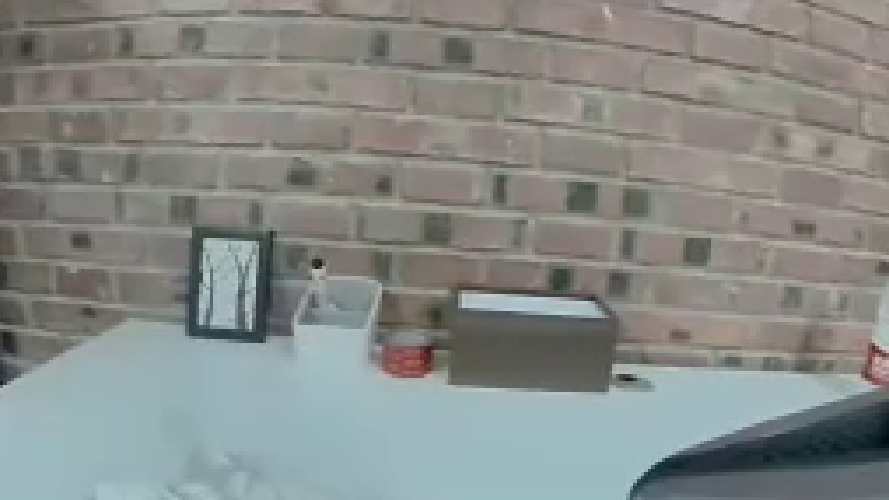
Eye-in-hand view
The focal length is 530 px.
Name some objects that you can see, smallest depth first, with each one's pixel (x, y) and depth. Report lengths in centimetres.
brown tissue box: [505, 340], 60.9 cm
red can: [404, 354], 62.0 cm
white container: [334, 323], 65.5 cm
black picture frame: [239, 312], 66.9 cm

